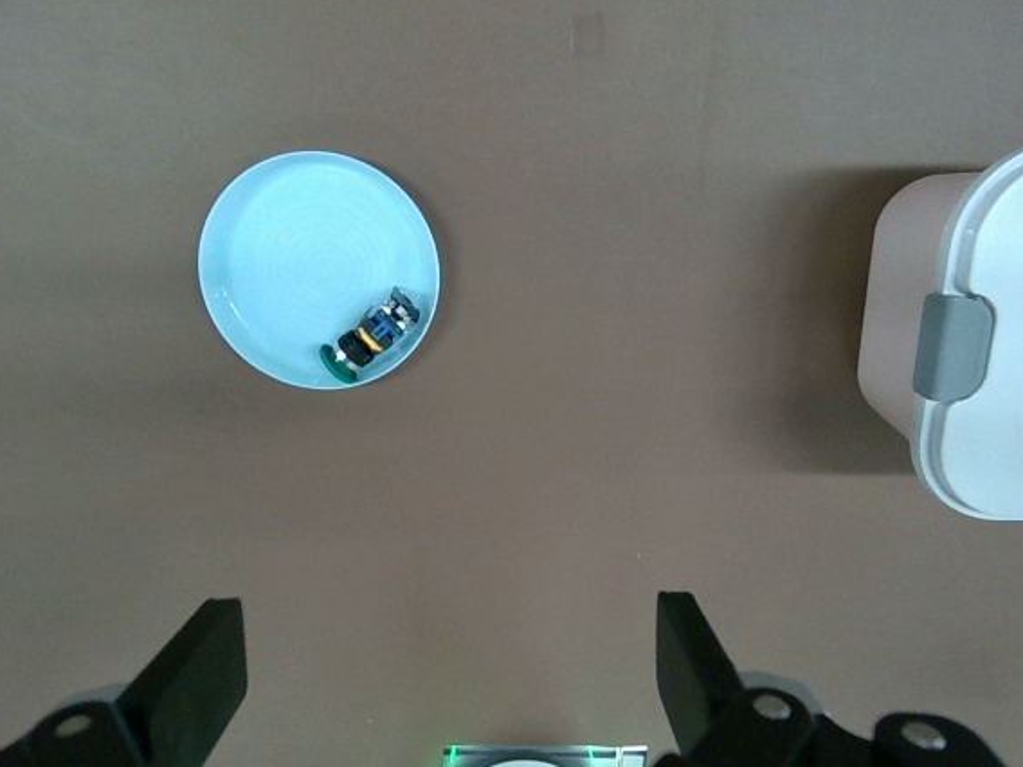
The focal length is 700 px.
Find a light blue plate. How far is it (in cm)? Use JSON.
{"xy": [285, 252], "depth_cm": 55.0}
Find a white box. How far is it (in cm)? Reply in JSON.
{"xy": [998, 355], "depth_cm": 41.0}
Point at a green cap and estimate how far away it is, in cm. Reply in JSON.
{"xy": [377, 337], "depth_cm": 53.1}
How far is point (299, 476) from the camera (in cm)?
59.9
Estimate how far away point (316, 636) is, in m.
0.641
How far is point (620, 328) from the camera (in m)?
0.566
